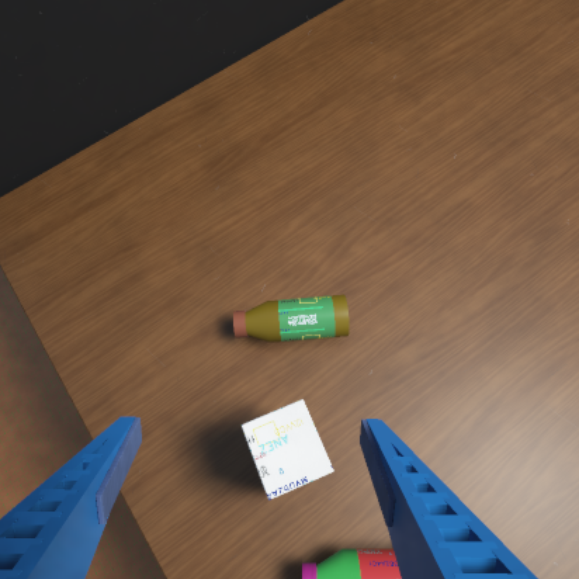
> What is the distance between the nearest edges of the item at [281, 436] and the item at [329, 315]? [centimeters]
8.1 cm
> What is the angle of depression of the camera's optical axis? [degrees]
67 degrees
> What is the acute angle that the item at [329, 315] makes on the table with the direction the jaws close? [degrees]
4 degrees
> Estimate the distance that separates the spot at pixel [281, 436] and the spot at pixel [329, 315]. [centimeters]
16.0 cm
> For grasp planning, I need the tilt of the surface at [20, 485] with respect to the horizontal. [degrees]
0 degrees
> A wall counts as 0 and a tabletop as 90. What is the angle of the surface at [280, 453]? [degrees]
90 degrees
